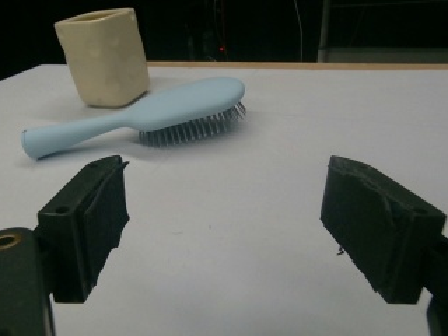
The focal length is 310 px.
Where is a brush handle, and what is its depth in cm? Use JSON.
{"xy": [48, 139], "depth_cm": 29.3}
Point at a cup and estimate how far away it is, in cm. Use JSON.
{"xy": [98, 35], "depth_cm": 34.0}
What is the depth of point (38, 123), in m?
0.390
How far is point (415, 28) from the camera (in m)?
1.350
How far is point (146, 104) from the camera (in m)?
0.293
